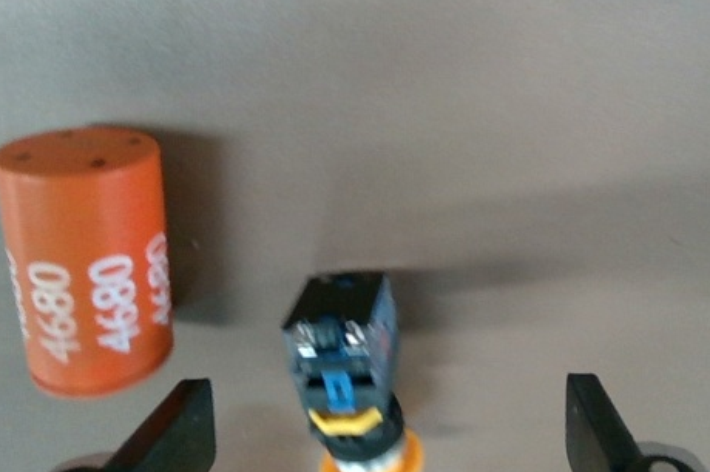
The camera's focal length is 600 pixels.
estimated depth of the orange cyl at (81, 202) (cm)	17
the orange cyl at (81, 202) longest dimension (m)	0.09
